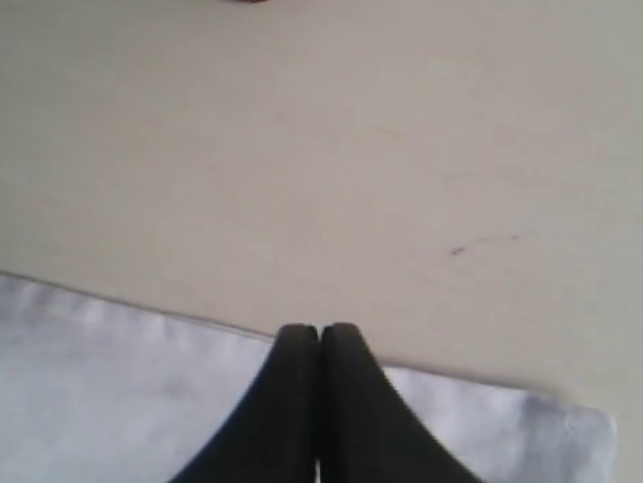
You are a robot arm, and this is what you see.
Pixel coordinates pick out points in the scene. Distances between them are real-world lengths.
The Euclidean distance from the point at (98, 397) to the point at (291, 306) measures 68 mm.
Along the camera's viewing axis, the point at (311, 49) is 241 mm out.
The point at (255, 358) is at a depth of 228 mm.
